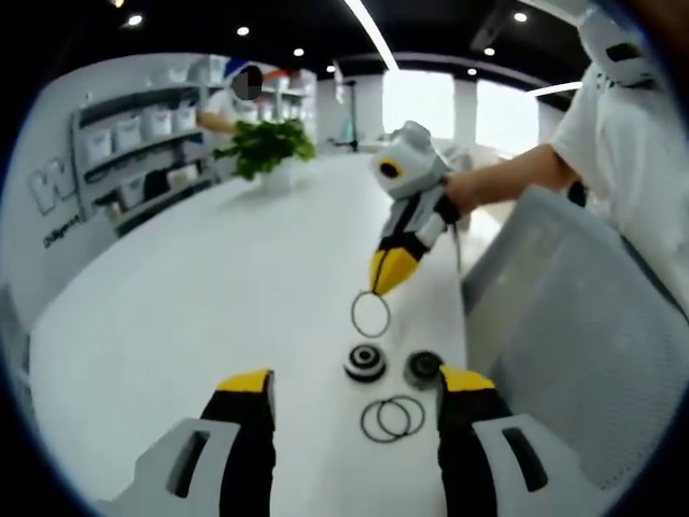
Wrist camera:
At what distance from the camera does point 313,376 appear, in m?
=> Looks like 0.214m.
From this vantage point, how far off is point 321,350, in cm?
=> About 24.2cm.
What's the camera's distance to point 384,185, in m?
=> Roughly 0.257m from the viewpoint.
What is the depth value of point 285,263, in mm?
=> It's roughly 393mm from the lens.
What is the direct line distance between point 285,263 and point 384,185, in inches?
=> Looks like 8.9in.
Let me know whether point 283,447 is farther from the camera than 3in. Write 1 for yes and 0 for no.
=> 1
